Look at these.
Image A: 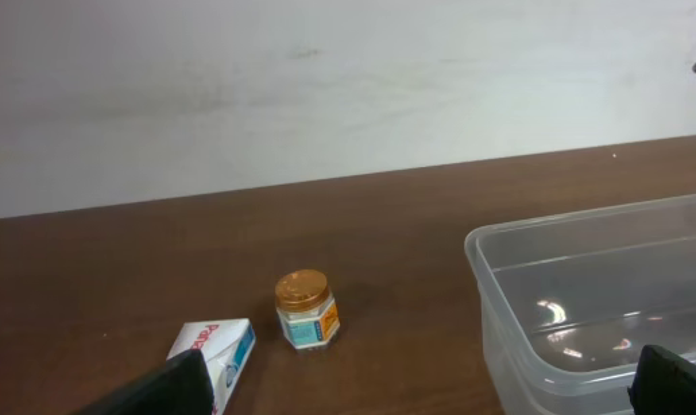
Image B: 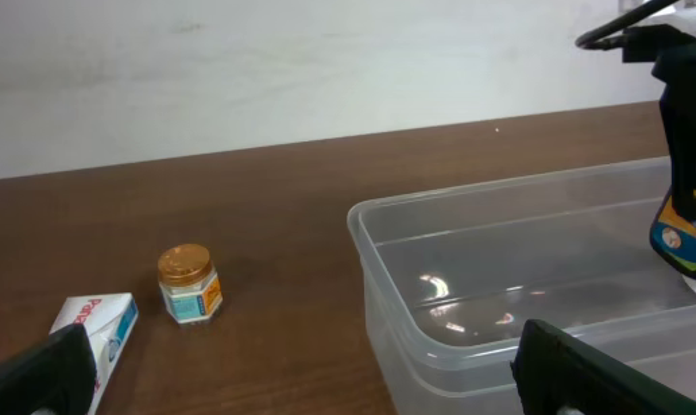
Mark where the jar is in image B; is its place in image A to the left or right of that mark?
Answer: right
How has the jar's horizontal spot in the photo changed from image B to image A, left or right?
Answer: right
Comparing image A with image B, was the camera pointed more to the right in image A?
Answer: no
